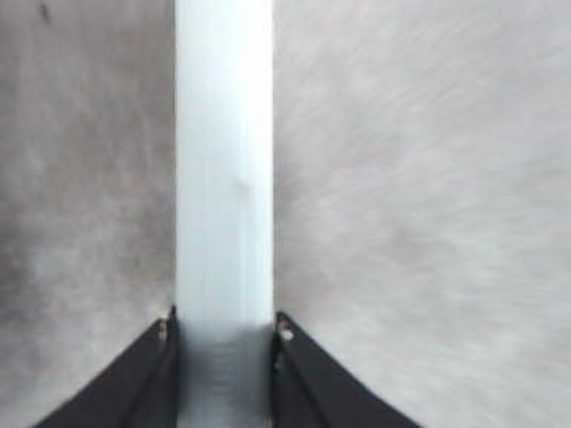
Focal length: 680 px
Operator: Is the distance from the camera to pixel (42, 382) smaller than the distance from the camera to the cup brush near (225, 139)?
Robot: No.
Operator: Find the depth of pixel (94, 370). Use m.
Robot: 0.177 meters.
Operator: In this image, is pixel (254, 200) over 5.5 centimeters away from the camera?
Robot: Yes.
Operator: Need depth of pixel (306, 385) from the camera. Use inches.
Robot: 4.0 inches.
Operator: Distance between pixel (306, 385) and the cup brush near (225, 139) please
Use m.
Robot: 0.043 meters.
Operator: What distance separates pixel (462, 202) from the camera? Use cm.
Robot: 21.0 centimeters.
